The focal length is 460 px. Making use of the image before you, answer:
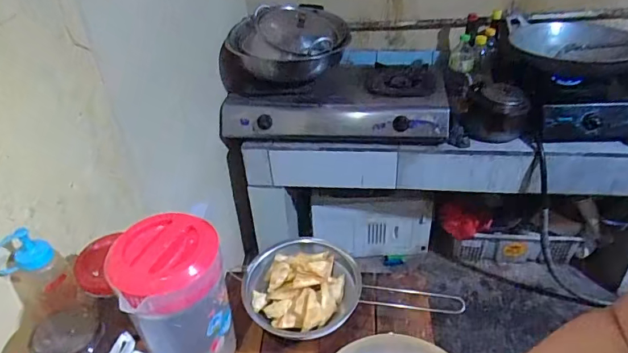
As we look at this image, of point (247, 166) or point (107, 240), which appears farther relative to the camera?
point (247, 166)

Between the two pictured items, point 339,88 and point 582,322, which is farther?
point 339,88

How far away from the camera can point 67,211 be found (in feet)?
2.52

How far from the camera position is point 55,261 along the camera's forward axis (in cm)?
65.7

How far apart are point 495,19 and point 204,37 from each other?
3.557 feet

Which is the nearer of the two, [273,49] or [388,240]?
[273,49]

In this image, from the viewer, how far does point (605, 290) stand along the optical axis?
5.663 ft

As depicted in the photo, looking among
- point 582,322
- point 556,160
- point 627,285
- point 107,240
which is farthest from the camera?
point 627,285

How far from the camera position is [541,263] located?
1.79 meters

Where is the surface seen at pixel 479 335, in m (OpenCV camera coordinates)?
(0.566, 0.542, 1.558)

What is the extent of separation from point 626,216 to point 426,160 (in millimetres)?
875

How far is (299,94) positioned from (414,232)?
0.74 metres

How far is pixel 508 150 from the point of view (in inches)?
56.35

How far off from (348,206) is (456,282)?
0.52 meters

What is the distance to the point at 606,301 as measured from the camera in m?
1.70

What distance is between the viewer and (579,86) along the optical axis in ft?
4.94

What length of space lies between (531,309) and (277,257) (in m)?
1.28

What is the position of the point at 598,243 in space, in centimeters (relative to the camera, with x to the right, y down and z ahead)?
(110.1, 25.7, 174.8)

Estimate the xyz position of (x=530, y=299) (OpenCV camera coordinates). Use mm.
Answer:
(798, 454, 1671)

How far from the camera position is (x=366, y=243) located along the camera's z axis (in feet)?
5.99

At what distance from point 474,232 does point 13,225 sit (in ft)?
5.09

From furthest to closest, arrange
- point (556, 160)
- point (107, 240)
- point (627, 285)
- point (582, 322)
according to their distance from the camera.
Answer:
1. point (627, 285)
2. point (556, 160)
3. point (107, 240)
4. point (582, 322)

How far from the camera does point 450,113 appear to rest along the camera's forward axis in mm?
1394
